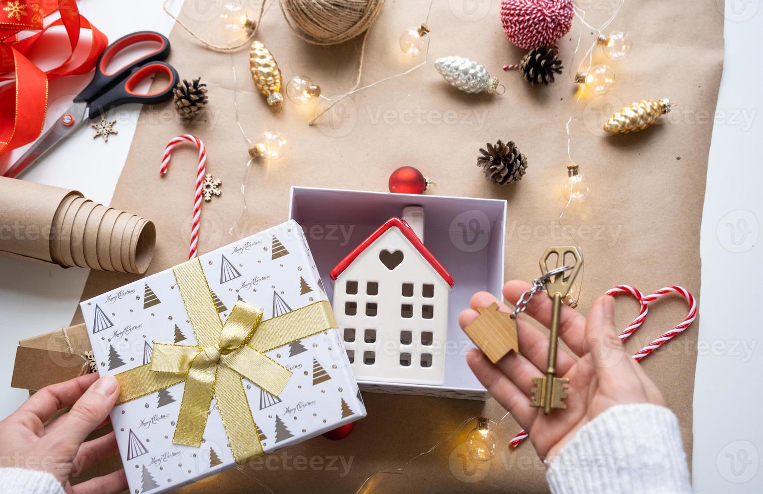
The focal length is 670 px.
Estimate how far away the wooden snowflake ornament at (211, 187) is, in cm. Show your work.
Edges: (209, 173), (209, 201)
True span parallel to the image plane ≈ 3.0 cm
Apparent span = 201 - 173 = 28 px
Depth = focal length · true span / apparent span = 670 · 3.0 / 28 = 71.8 cm
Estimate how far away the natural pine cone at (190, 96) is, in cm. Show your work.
Edges: (191, 79), (191, 120)
True span parallel to the image plane ≈ 4.2 cm
Apparent span = 120 - 79 = 41 px
Depth = focal length · true span / apparent span = 670 · 4.2 / 41 = 68.6 cm
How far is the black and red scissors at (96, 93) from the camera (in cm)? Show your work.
Edges: (4, 173), (176, 84)
True span parallel to the image plane ≈ 20.8 cm
Apparent span = √((176 - 4)² + (173 - 84)²) = 194 px
Depth = focal length · true span / apparent span = 670 · 20.8 / 194 = 71.8 cm
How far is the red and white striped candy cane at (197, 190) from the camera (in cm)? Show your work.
Edges: (200, 139), (188, 259)
True span parallel to the image plane ≈ 12.6 cm
Apparent span = √((200 - 188)² + (259 - 139)²) = 121 px
Depth = focal length · true span / apparent span = 670 · 12.6 / 121 = 69.8 cm
